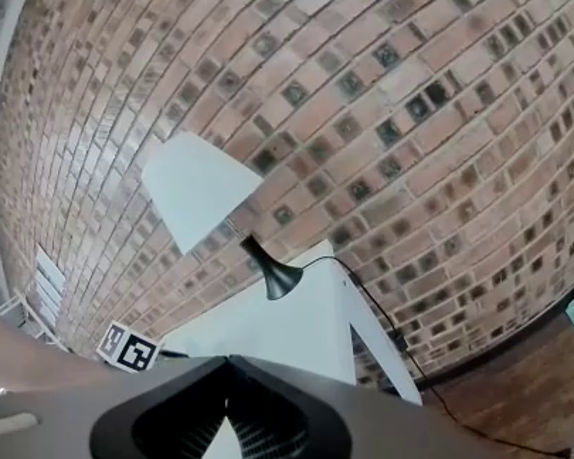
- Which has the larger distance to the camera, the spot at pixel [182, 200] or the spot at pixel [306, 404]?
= spot at pixel [182, 200]
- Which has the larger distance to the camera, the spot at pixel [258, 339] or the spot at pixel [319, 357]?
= spot at pixel [258, 339]
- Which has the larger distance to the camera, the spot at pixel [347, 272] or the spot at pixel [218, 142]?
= spot at pixel [347, 272]
